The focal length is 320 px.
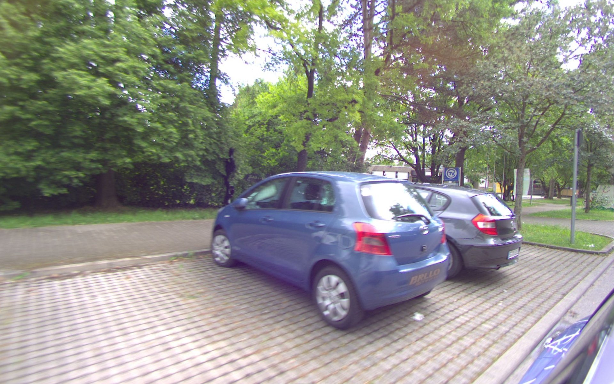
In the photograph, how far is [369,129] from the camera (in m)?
17.5

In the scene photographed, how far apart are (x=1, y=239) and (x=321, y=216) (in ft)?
19.2

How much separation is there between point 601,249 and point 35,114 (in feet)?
42.9

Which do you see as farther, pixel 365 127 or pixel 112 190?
pixel 365 127

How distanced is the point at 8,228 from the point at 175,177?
7.22m

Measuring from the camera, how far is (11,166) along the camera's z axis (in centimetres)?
676

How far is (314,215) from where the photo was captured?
3.43 metres

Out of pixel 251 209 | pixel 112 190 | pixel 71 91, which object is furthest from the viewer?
pixel 112 190

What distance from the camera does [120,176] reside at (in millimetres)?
12754

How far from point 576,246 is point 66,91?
11757 millimetres

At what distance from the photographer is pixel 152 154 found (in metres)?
8.41

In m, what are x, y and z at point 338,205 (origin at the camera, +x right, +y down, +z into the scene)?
(0.36, 0.17, 3.23)

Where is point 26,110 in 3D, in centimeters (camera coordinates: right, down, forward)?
(-594, -161, 682)

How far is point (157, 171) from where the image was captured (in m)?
13.5

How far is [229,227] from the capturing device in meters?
4.72

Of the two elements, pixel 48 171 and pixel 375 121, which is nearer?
pixel 48 171

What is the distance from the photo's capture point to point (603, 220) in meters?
14.9

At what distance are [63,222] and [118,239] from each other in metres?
2.63

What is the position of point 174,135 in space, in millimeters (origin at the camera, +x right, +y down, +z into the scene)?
(-3413, -1348, 8421)

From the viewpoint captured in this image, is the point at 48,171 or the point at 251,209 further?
the point at 48,171

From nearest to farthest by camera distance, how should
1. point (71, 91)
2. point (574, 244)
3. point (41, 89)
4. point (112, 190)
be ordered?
point (71, 91) → point (41, 89) → point (574, 244) → point (112, 190)

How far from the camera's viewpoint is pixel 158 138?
27.3ft

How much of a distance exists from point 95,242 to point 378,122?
9.94 meters
